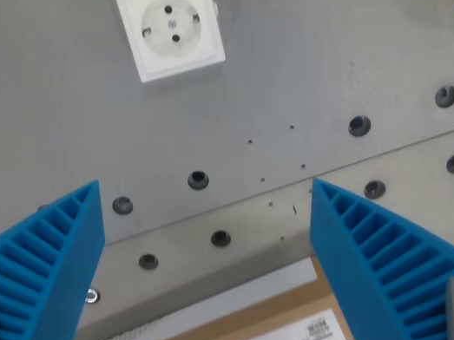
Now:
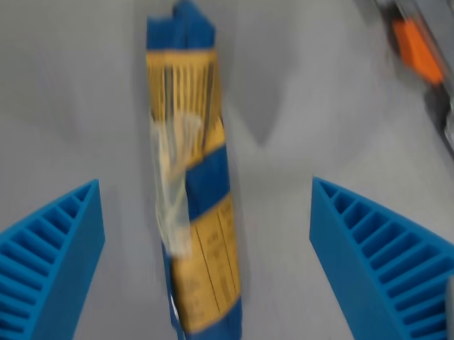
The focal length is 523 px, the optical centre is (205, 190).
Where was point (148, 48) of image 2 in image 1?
out of view
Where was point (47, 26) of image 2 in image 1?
out of view
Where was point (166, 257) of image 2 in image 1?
out of view
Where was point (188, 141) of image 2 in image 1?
out of view
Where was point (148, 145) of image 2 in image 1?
out of view
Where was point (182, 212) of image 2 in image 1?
out of view
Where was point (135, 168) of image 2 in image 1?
out of view
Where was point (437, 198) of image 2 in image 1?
out of view
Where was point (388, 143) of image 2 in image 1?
out of view
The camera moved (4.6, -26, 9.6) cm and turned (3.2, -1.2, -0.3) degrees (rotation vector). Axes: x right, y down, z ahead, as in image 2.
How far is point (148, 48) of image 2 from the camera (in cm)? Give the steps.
Match in image 1: out of view, so can't triangulate
Depth by eye ≈ 19.7 cm
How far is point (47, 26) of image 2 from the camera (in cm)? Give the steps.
Match in image 1: out of view, so can't triangulate
Depth by eye ≈ 21.8 cm
